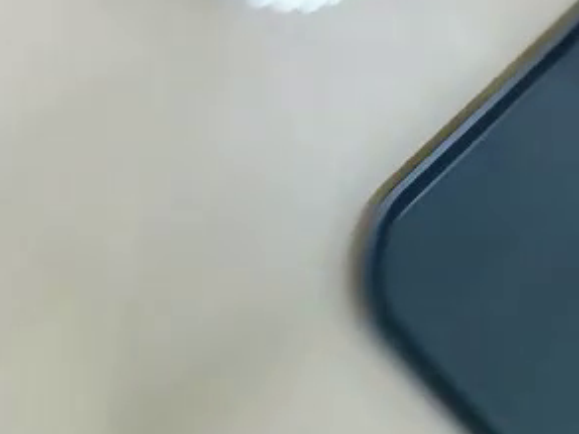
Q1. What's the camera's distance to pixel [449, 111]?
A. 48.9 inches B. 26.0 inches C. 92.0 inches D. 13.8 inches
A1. D.

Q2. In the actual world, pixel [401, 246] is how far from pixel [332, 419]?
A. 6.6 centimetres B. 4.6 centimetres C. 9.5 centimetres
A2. C.

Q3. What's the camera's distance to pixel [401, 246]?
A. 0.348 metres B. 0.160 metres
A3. A.

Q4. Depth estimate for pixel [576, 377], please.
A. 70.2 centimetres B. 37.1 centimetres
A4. B.

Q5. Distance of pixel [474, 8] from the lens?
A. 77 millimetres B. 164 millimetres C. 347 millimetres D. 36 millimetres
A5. C.

